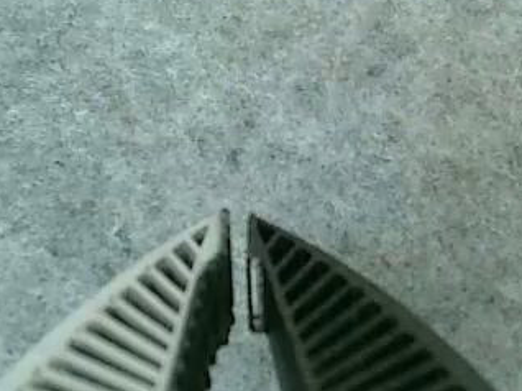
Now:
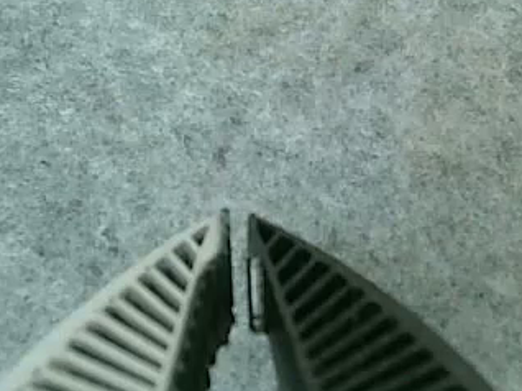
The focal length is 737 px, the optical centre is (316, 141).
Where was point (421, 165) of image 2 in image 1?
[432, 169]
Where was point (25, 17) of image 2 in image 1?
[41, 17]
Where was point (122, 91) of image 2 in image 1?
[136, 92]
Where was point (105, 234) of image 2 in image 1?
[118, 234]
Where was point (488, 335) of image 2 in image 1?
[498, 341]
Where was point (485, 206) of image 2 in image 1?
[496, 211]
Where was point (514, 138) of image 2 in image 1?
out of view
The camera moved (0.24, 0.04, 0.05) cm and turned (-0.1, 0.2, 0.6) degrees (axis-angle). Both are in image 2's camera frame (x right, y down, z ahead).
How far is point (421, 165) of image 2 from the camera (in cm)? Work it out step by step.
Match in image 1: (432, 169)
Lens distortion: small
Corrected for the turn = (432, 169) rotated by (0.1, -0.2, -0.6) degrees = (430, 166)
Shift in x = 430 - 421 = 9 px, too small to triangulate
Depth ≈ 18.7 cm
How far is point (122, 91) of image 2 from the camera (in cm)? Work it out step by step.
Match in image 1: (136, 92)
Lens distortion: small
Corrected for the turn = (136, 92) rotated by (0.1, -0.2, -0.6) degrees = (133, 93)
Shift in x = 133 - 122 = 11 px
Pixels from centre = 133 - 316 = -183 px
Depth = (focal length * move right - pixels from centre * move ahead) / shift = (737 * 0.24 - (-183) * 0.05) / 11 = (176.88 - (-9.15)) / 11 = 186.03 / 11 = 16.9 cm
